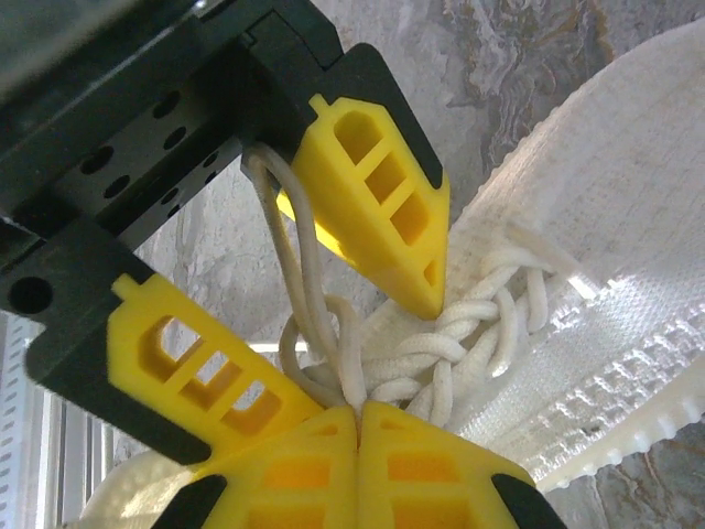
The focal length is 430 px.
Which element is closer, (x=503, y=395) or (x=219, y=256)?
(x=503, y=395)

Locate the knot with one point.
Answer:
(369, 366)

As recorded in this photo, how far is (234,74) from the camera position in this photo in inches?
3.67

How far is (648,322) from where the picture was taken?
11.3 centimetres

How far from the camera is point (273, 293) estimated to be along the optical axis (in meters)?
0.222

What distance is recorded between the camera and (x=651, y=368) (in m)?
0.112

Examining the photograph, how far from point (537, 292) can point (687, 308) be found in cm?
3.7

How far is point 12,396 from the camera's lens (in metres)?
0.328

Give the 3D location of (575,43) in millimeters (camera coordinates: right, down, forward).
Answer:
(92, -92, 176)

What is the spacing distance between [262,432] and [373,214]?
5.4cm

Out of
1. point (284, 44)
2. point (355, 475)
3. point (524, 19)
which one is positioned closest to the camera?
point (355, 475)

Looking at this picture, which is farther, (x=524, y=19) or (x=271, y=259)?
(x=271, y=259)

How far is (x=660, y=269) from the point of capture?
4.48 inches

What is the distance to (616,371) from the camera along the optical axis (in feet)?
0.377

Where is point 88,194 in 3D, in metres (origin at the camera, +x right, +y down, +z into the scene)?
(-0.051, -0.014, 0.082)

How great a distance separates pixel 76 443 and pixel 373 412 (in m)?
0.276

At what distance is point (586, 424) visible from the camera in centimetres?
11.5

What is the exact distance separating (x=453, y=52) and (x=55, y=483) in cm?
34.7
